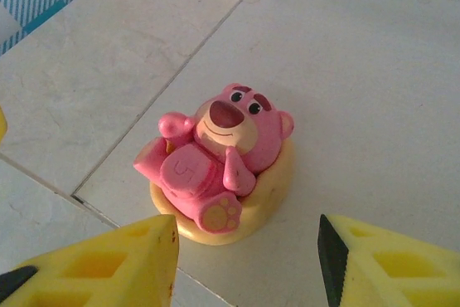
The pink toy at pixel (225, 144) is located 0.033 metres from the end effector's fingertips.
